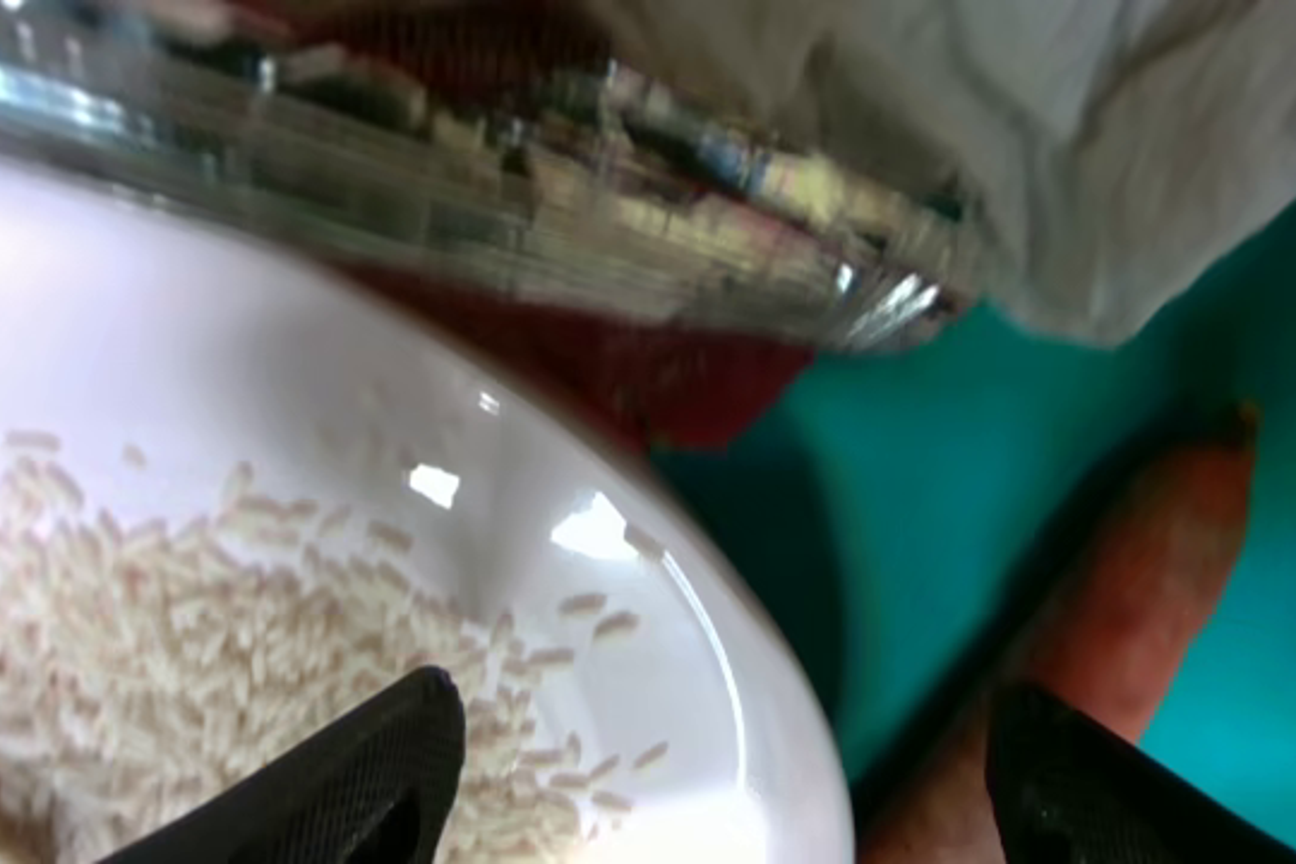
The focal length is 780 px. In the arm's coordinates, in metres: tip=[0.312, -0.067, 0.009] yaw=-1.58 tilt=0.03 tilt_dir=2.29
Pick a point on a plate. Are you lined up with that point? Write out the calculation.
Plate: pixel (164, 344)
Where the gripper would land: (724, 654)
Error right in the picture ≈ -0.063 m
Error up in the picture ≈ 0.041 m
Picture right, in the arm's axes = (cos(yaw), sin(yaw)) = (cos(-1.58), sin(-1.58)) = (-0.009, -1.000)
Picture up, in the arm's axes = (-sin(yaw), cos(yaw)) = (1.000, -0.009)
Move = error right * picture right + error up * picture up = -0.063 * (-0.009, -1.000) + 0.041 * (1.000, -0.009) = (0.042, 0.063) m
New position = tip + move = (0.312, -0.067) + (0.042, 0.063) = (0.354, -0.004) m
Length of the move = sqrt(0.042^2 + 0.063^2) = 0.076 m
Lined up (within 0.02 m)? 0.076 >= 0.02, so no
